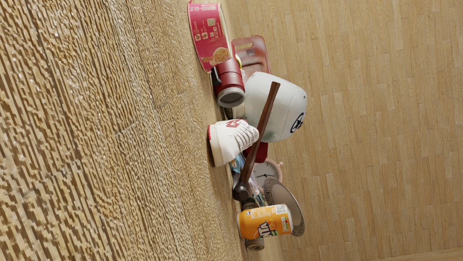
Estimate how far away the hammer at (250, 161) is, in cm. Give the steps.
Edge pixels: (272, 81), (239, 201)
Real size across the view ≈ 32.6 cm
Apparent size = √((272 - 239)² + (201 - 81)²) = 124 px
Focal length ≈ 330 px
Distance = focal length · real size / apparent size = 330 · 32.6 / 124 = 86.8 cm
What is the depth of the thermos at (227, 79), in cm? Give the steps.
Edge pixels: (231, 43), (242, 102)
Real size across the view ≈ 17.3 cm
Apparent size = √((242 - 231)² + (102 - 43)²) = 60 px
Distance = focal length · real size / apparent size = 330 · 17.3 / 60 = 95.2 cm
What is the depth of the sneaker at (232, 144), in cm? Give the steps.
Edge pixels: (209, 145), (259, 133)
Real size across the view ≈ 12.0 cm
Apparent size = √((259 - 209)² + (145 - 133)²) = 51 px
Distance = focal length · real size / apparent size = 330 · 12.0 / 51 = 77.6 cm
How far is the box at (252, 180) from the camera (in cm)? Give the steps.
Edge pixels: (241, 153), (249, 202)
Real size across the view ≈ 15.8 cm
Apparent size = √((249 - 241)² + (202 - 153)²) = 50 px
Distance = focal length · real size / apparent size = 330 · 15.8 / 50 = 104.3 cm
